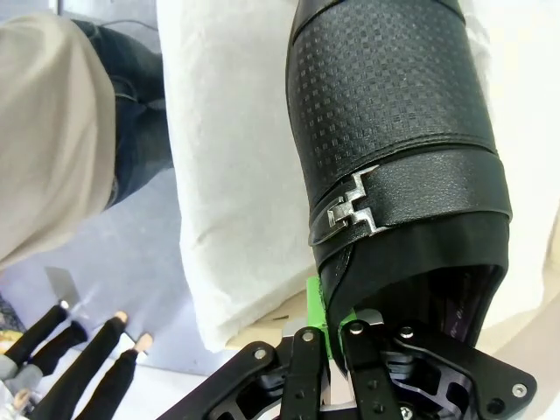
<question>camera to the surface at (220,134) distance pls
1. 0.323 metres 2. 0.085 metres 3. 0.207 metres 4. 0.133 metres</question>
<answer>3</answer>
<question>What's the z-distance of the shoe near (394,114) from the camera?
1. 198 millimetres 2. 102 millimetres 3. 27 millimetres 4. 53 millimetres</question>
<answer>2</answer>
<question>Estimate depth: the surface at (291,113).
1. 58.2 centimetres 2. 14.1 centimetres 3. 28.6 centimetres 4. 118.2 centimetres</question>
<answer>2</answer>
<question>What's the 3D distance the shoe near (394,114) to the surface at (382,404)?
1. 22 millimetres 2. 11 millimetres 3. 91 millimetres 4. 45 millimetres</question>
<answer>3</answer>
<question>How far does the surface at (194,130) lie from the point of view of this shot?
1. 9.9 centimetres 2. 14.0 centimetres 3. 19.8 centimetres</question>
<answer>3</answer>
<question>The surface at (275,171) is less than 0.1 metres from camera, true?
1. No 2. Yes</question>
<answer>1</answer>
